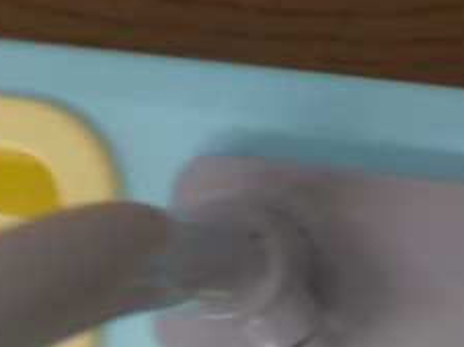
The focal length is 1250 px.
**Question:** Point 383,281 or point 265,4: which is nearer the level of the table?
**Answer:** Point 265,4.

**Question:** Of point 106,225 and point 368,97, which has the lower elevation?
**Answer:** Point 368,97.

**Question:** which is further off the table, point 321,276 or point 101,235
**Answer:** Point 101,235.

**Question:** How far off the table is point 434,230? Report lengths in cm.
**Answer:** About 11.6 cm.

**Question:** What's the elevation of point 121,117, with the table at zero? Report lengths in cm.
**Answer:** About 10.2 cm.

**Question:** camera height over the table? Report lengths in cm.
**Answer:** About 40.5 cm.

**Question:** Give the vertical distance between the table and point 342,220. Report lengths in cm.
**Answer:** About 11.7 cm.

